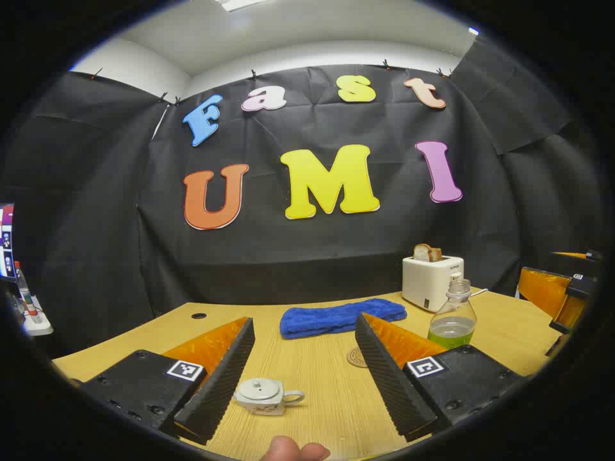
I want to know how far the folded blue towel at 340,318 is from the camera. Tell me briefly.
The depth of the folded blue towel at 340,318 is 45.6 cm.
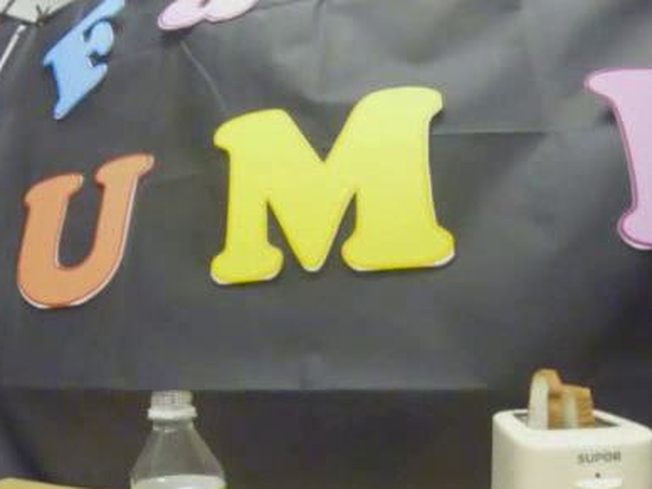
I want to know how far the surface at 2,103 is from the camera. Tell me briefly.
The depth of the surface at 2,103 is 132.6 cm.
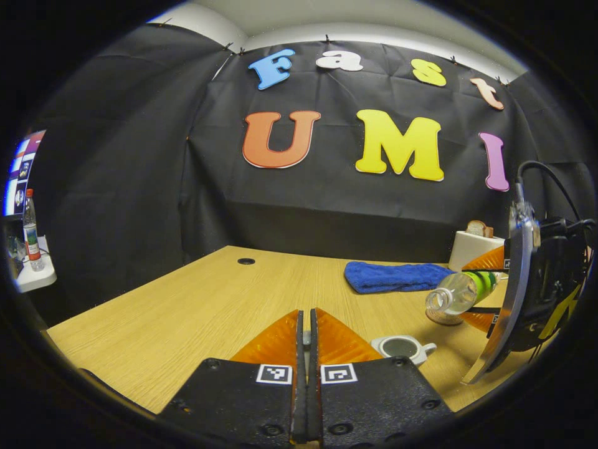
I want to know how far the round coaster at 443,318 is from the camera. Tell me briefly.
The depth of the round coaster at 443,318 is 25.2 cm.
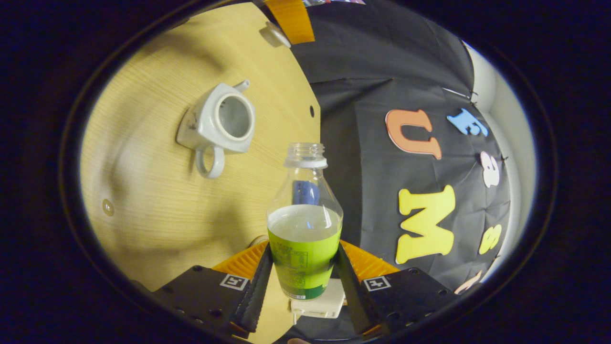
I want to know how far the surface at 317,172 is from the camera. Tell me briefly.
The depth of the surface at 317,172 is 11.5 cm.
